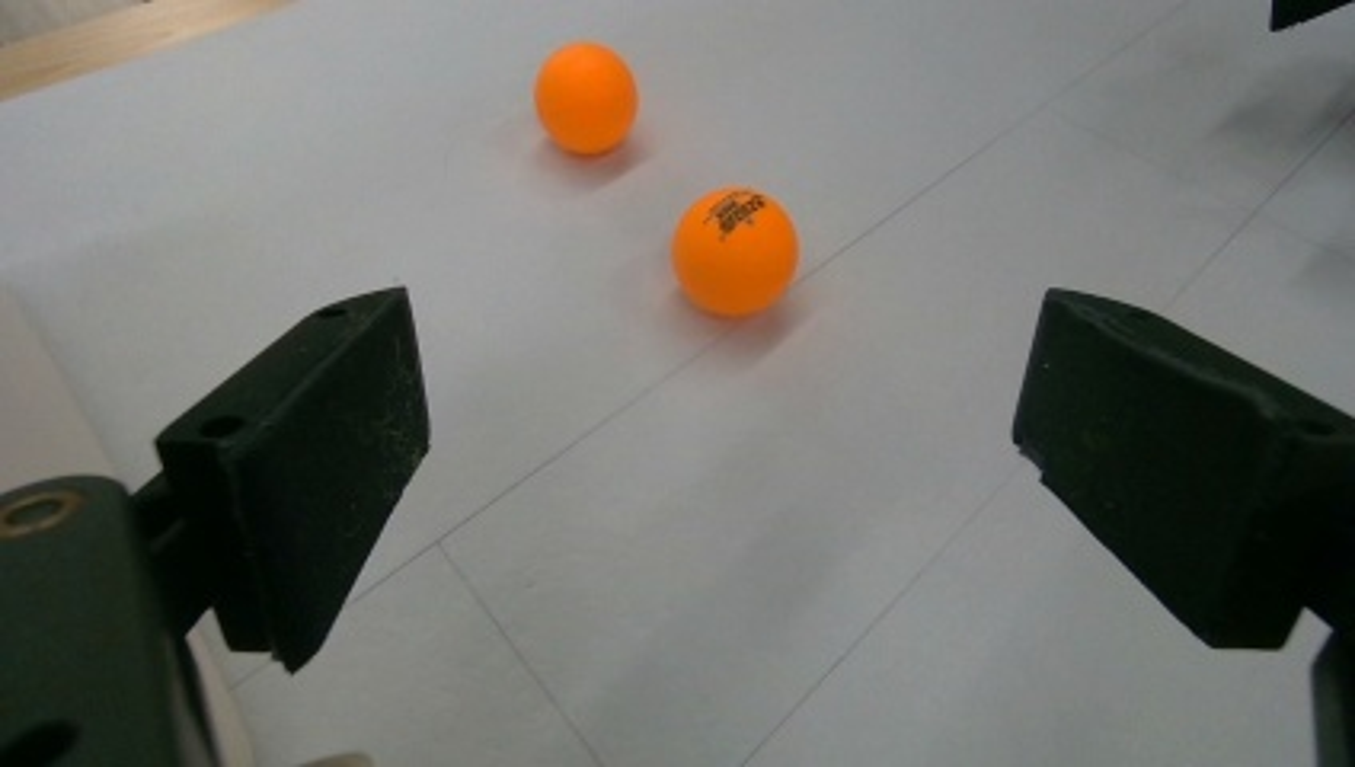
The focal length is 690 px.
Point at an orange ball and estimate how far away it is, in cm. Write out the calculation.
Position in the image: (586, 84)
Edge pixels: (586, 43), (586, 151)
Size in pixels = 151 − 43 = 108 px
Actual size ≈ 3.9 cm
Distance from the camera = focal length × actual size / size in pixels = 690 × 3.9 / 108 = 24.9 cm
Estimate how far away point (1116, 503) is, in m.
0.079
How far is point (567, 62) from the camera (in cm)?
25.5
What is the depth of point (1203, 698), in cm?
16.5
